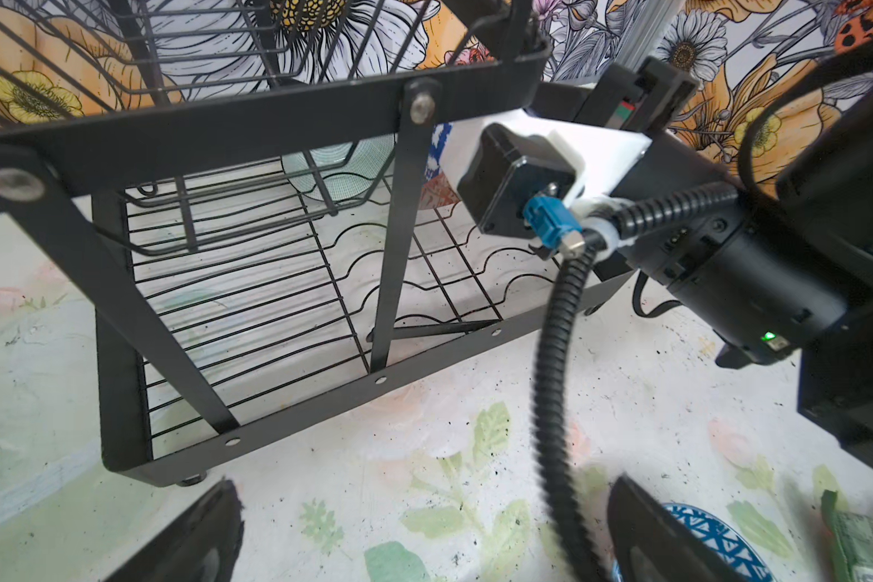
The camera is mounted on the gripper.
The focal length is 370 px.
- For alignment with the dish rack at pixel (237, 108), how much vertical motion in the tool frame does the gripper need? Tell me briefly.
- I'd say 3.3 inches up.
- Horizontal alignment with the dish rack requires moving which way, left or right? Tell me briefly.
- My answer: left.
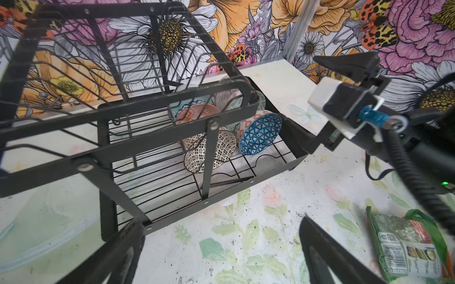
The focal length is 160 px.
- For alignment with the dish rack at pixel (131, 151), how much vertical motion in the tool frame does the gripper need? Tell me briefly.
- I'd say 1.0 inches up.
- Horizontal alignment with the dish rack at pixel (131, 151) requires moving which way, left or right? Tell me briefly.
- My answer: left.
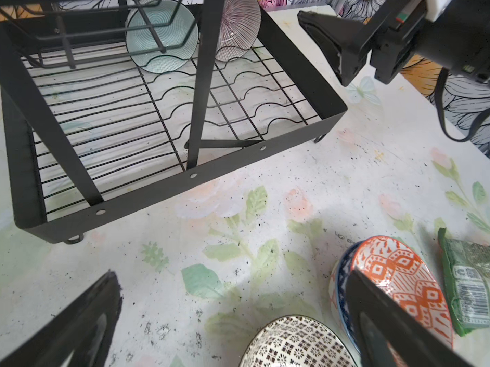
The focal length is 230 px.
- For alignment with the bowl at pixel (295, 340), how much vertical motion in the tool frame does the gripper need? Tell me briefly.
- I'd say 6.7 inches down.
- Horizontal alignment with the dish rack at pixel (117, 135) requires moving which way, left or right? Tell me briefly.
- My answer: left.
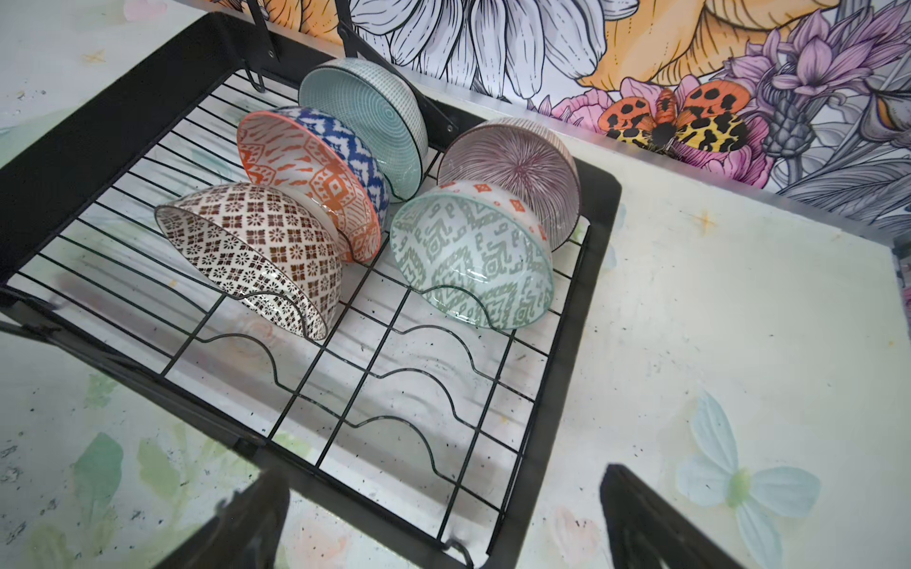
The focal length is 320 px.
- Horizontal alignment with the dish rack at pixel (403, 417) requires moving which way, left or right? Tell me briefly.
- My answer: left.
